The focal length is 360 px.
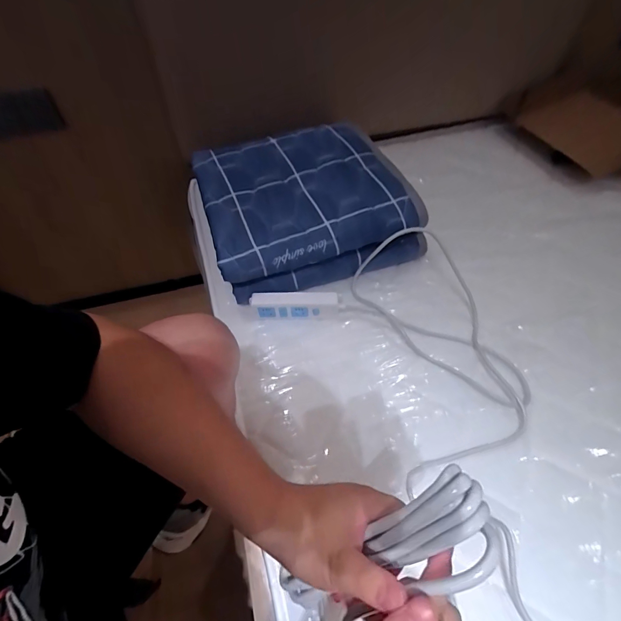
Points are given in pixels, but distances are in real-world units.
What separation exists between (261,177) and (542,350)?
63.4 cm

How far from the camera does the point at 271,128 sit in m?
0.85

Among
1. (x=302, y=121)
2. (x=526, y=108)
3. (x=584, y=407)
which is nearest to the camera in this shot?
(x=584, y=407)

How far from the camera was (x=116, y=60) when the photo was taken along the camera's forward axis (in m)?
0.39

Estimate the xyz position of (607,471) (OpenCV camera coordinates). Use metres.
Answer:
(0.449, 0.244, 0.537)

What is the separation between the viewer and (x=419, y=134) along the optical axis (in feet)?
3.41

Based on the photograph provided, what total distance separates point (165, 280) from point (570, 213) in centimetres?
123.7

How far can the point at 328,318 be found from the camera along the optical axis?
710mm

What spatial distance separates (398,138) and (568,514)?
956 millimetres

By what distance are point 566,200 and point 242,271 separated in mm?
822

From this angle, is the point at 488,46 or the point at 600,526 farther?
the point at 488,46

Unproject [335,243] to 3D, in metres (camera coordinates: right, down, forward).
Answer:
(0.047, -0.127, 0.677)

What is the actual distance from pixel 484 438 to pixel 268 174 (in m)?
0.63

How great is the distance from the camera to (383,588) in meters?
0.21

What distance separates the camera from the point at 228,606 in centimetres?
85.2

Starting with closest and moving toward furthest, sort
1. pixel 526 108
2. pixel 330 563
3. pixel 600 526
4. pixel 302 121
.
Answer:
pixel 330 563, pixel 600 526, pixel 302 121, pixel 526 108

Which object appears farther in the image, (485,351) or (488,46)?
(488,46)

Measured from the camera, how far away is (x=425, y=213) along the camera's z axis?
28.87 inches

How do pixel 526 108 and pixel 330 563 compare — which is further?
pixel 526 108

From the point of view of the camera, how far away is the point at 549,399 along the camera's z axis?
605 millimetres

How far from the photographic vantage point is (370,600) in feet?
0.69

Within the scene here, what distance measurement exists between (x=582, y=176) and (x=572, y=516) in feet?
2.80

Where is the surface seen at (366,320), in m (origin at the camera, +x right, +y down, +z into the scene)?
(0.111, 0.020, 0.705)
